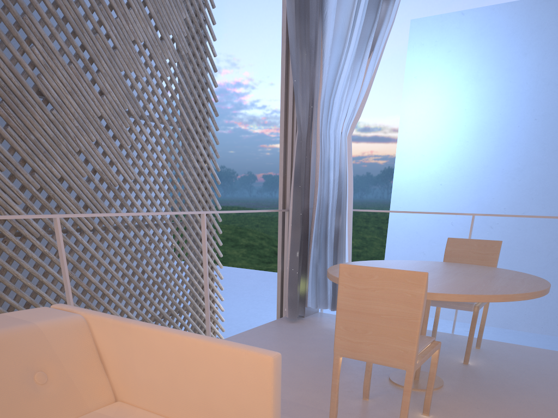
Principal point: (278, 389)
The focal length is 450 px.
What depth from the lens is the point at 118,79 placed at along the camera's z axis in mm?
3047

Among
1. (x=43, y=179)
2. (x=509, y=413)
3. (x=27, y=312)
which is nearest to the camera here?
(x=27, y=312)

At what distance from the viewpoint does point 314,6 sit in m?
1.66

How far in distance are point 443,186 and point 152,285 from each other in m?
5.59

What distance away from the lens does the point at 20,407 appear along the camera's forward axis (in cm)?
66

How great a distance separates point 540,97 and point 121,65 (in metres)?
5.97

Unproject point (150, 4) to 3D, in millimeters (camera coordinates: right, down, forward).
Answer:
(-908, -2715, 3158)

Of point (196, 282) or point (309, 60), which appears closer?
point (309, 60)

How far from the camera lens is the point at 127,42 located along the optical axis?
306 cm

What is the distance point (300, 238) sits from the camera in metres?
1.97

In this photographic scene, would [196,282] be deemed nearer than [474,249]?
No

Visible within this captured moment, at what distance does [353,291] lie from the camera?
0.98 metres

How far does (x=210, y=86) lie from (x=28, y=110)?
6.21 feet

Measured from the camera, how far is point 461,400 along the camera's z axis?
1317mm

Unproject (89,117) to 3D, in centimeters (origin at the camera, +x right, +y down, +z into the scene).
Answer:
(-123, -176, 291)

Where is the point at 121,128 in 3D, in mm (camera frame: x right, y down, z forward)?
(-1110, -1840, 3165)

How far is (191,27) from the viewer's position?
3567mm

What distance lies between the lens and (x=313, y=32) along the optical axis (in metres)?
1.70

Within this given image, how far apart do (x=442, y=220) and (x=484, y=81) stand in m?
1.92

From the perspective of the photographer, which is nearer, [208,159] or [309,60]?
[309,60]

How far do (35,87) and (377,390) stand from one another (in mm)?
2772

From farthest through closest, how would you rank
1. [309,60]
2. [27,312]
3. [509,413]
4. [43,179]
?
[43,179], [309,60], [509,413], [27,312]

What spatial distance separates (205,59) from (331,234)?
2.88m
